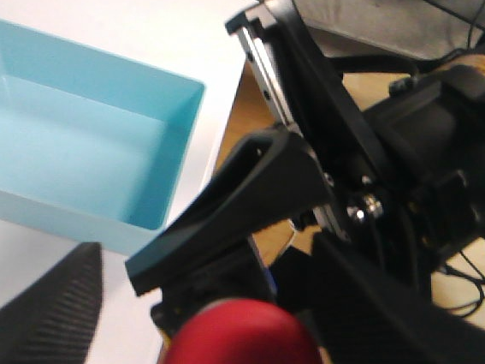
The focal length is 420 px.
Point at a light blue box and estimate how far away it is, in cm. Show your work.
Location: (67, 134)
Edge pixels: (30, 226), (82, 46)
Size in pixels = √((82 − 30)² + (226 − 46)²) = 187 px
Actual size ≈ 25.1 cm
Depth = focal length × actual size ÷ size in pixels = 420 × 25.1 ÷ 187 = 56.4 cm
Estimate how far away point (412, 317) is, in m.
0.08
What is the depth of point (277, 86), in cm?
17.4
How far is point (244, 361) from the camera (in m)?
0.10
